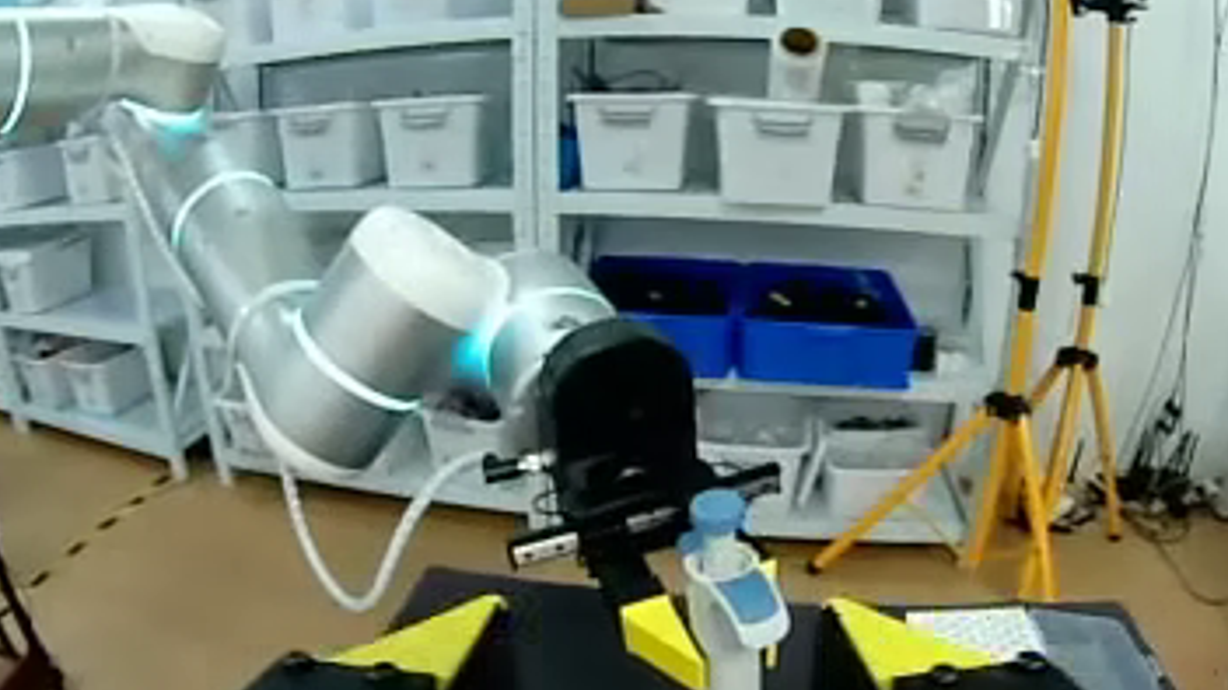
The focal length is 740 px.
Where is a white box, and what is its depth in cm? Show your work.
Position in the image: (627, 134)
Opposite edges: (579, 143), (683, 143)
Apparent size = 683 - 579 = 104 px
Physical size ~ 24.6 cm
Depth = focal length * physical size / apparent size = 740 * 24.6 / 104 = 175.0 cm
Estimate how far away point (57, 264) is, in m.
2.23
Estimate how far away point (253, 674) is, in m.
1.40
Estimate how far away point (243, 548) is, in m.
1.85
